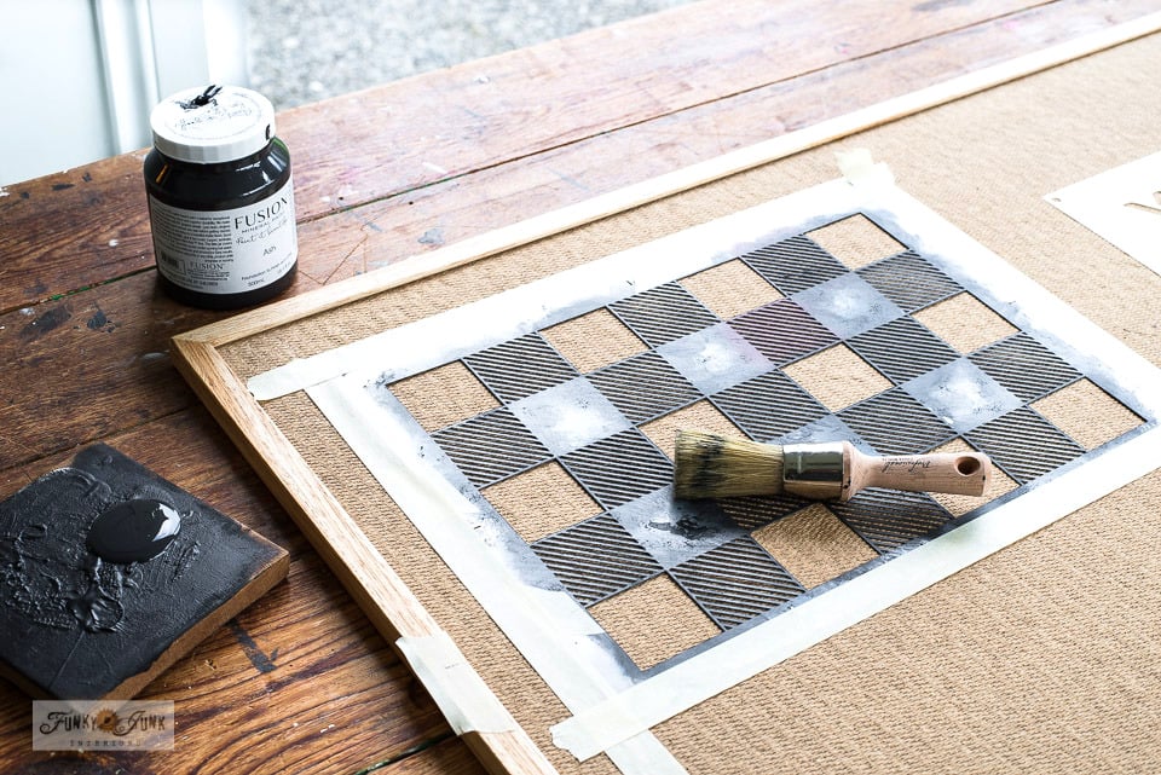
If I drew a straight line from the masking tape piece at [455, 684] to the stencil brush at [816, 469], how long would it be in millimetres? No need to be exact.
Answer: 214 millimetres
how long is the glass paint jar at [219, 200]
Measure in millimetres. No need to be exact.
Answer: 115 millimetres
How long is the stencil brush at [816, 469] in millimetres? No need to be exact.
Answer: 156 millimetres
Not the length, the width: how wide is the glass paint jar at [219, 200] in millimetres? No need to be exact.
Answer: 75 millimetres
